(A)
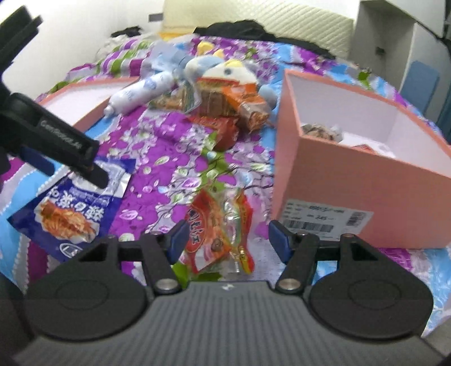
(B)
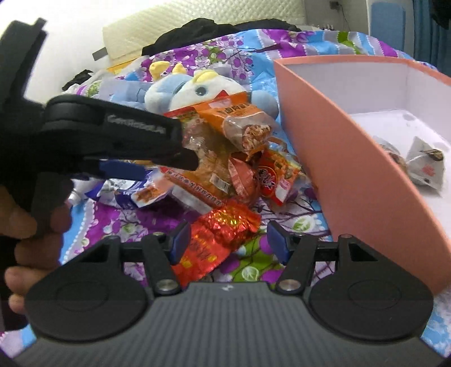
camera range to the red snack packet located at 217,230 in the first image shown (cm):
16.8
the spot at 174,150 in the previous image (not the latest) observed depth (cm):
32.1
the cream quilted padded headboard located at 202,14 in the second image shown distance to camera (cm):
139.8
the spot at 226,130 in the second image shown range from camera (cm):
24.2
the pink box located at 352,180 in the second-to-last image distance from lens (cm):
15.1
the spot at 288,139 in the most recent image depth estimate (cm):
31.9
